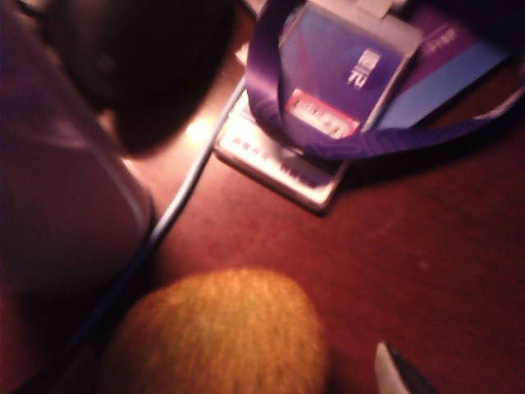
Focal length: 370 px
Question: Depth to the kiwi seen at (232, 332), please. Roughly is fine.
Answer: around 10cm

